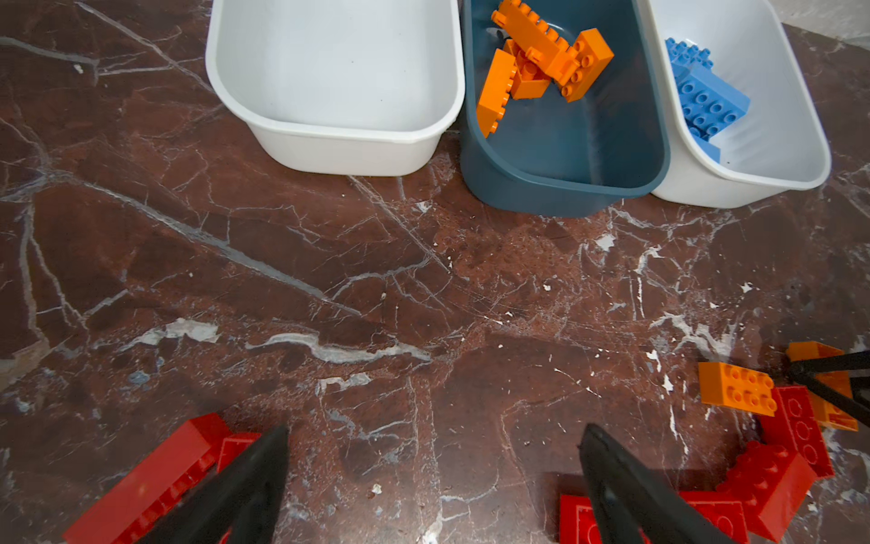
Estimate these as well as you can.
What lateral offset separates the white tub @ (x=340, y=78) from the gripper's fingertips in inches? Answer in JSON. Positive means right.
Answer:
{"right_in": -3.1}
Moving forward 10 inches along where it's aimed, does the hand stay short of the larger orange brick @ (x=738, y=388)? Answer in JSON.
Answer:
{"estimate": false}
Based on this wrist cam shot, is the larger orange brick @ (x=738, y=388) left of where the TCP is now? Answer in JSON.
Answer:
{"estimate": false}
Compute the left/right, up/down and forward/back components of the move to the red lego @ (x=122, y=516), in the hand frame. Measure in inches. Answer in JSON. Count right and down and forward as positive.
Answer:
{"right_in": -6.0, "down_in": 3.2, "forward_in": 0.9}
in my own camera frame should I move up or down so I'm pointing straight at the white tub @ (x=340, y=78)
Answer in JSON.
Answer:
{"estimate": "up"}
